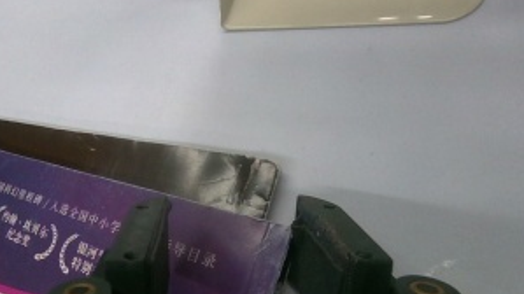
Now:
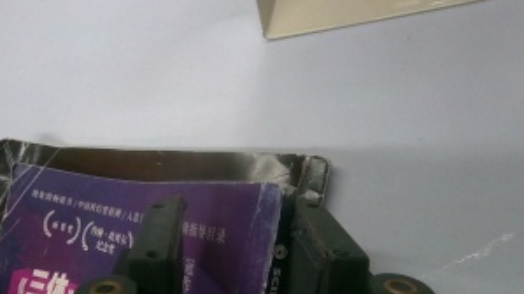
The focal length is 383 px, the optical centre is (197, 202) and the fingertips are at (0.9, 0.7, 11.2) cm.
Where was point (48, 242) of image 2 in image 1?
out of view
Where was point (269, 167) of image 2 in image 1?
[216, 167]
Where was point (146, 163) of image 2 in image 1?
[77, 147]
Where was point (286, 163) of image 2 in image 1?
[234, 165]
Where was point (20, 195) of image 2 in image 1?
out of view
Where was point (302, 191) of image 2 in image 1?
[247, 196]
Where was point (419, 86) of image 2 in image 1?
[375, 100]
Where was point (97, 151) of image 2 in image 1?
[22, 126]
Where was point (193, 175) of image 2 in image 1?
[128, 167]
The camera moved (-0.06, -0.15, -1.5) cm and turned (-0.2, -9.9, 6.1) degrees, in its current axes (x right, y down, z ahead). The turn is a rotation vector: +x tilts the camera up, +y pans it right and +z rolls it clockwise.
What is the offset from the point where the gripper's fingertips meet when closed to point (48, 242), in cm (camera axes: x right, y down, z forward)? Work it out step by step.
Same point in image 1: out of view, so can't triangulate
Estimated depth ~ 19.2 cm
Right of the camera = (x - centre x) * depth / focal length = (48 - 197) * 19.2 / 383 = -7.5 cm
Down from the camera = (y - centre y) * depth / focal length = (242 - 202) * 19.2 / 383 = 2.0 cm
Offset = (right, down, depth) - fingertips = (-7.5, 2.0, 19.2) - (0.9, 0.7, 11.2) = (-8.4, 1.3, 8.0) cm
Is that point where the fingertips would close? no
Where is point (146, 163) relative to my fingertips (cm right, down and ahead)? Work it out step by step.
Same point in image 1: (77, 147)
Lens distortion: small
Without the rotation = (77, 147) rotated by (0.2, 9.9, -6.1) degrees = (141, 157)
Shift in y = 157 - 163 = -6 px, too small to triangulate
Estimated depth ~ 17.4 cm
Right of the camera = (x - centre x) * depth / focal length = (146 - 197) * 17.4 / 383 = -2.3 cm
Down from the camera = (y - centre y) * depth / focal length = (163 - 202) * 17.4 / 383 = -1.8 cm
Offset = (right, down, depth) - fingertips = (-2.3, -1.8, 17.4) - (0.9, 0.7, 11.2) = (-3.2, -2.5, 6.2) cm
Is that point where the fingertips would close? no
